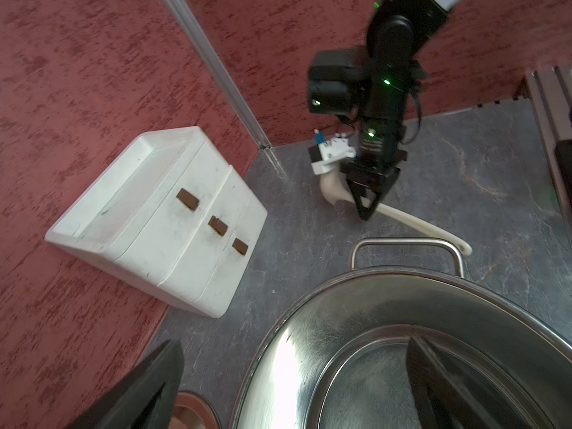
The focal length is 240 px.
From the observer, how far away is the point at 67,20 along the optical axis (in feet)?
1.550

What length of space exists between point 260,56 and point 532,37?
1.976 ft

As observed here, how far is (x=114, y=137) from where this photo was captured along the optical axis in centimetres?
53.7

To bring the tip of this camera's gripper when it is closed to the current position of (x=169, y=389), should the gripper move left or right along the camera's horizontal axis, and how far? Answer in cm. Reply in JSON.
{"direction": "left", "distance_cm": 4.5}

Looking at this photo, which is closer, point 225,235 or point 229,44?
point 225,235

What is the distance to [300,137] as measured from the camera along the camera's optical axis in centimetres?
84.7

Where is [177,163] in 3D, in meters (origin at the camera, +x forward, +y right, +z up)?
(0.429, -0.189, 0.084)

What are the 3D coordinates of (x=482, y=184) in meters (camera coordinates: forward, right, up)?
(0.400, 0.337, 0.048)

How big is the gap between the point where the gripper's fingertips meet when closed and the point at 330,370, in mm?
271

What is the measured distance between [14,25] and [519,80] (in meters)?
0.965

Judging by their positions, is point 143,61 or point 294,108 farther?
point 294,108

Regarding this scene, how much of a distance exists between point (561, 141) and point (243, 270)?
609 millimetres

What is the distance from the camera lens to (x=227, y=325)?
487mm

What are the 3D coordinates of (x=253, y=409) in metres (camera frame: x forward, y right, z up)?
(0.218, -0.029, -0.163)

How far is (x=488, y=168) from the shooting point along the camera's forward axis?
41.2cm

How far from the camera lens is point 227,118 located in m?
0.798

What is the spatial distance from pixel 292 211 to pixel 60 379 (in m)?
0.541

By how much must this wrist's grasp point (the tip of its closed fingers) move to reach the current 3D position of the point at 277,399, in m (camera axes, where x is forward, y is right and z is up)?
(0.143, -0.012, -0.120)

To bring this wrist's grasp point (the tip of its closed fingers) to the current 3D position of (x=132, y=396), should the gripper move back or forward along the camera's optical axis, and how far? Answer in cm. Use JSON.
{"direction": "back", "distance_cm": 2.6}

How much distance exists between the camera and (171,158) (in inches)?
17.80

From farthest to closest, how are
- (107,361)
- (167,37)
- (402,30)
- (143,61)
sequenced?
(167,37) → (143,61) → (107,361) → (402,30)

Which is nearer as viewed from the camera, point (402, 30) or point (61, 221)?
point (402, 30)

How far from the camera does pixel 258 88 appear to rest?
758mm

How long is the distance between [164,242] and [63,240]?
0.518ft

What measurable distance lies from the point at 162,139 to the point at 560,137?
742 millimetres

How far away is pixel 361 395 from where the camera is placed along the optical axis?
0.311 m

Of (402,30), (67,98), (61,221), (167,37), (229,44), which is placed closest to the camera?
(402,30)
